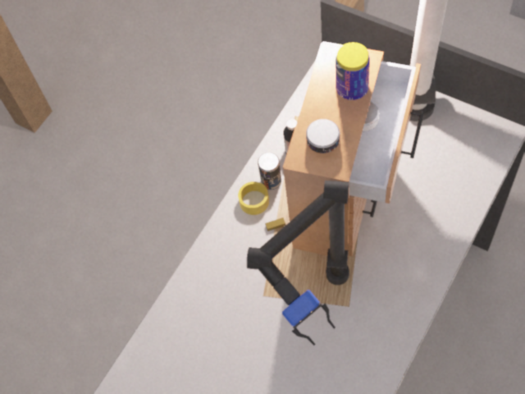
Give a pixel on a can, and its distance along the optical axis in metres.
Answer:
(322, 136), 2.056 metres

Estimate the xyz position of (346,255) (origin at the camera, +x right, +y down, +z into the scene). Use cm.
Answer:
(23.4, 16.3, 229.0)

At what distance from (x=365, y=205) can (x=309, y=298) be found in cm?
66.5

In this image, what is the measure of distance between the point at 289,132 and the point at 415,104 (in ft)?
1.372

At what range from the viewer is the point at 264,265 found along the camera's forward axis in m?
1.949

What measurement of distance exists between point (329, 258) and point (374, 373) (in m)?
0.336

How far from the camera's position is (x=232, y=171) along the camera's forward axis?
3.685 metres

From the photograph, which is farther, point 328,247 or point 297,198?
point 328,247

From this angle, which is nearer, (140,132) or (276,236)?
(276,236)

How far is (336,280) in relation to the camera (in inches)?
93.47

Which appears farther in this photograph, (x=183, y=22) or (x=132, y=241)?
(x=183, y=22)

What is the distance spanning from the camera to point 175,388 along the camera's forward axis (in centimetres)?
229.7

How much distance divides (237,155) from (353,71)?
5.653 feet

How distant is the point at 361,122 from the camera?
2108 millimetres

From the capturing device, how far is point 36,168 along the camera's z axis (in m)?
3.779

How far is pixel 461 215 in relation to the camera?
8.131 ft

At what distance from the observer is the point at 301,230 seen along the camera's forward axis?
1.945 m

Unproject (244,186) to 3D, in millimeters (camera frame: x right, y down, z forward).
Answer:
(-57, -32, 2534)
